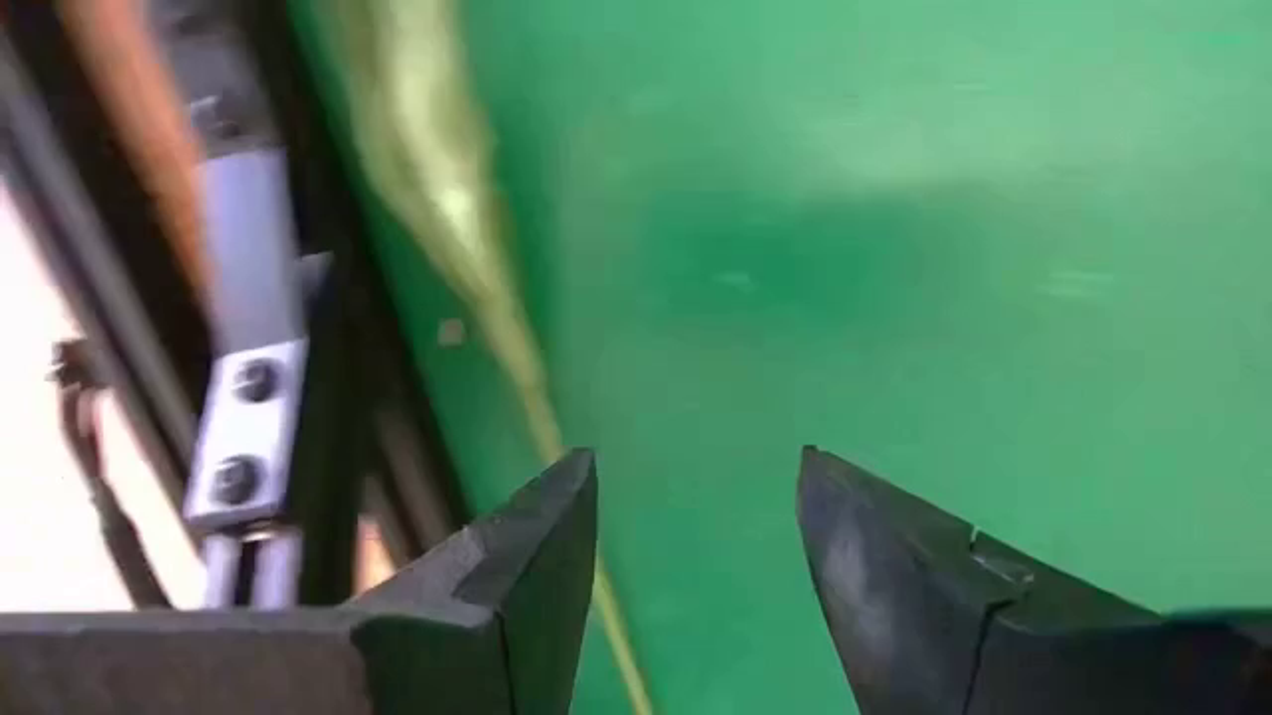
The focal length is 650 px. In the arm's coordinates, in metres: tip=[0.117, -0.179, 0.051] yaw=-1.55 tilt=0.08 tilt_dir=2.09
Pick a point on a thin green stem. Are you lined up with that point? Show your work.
Thin green stem: at (479, 261)
Going straight down, the gripper lands at: (697, 353)
Error right in the image: about -0.054 m
Error up in the image: about 0.023 m
Image right, in the arm's axes = (cos(yaw), sin(yaw)) = (cos(-1.55), sin(-1.55)) = (0.021, -1.000)
Image up, in the arm's axes = (-sin(yaw), cos(yaw)) = (1.000, 0.021)
Move = error right * image right + error up * image up = -0.054 * (0.021, -1.000) + 0.023 * (1.000, 0.021) = (0.022, 0.054) m
Target = tip + move = (0.117, -0.179) + (0.022, 0.054) = (0.139, -0.125) m
Length of the move = sqrt(0.022^2 + 0.054^2) = 0.058 m
Lined up (within 0.02 m)? 0.058 >= 0.02, so no
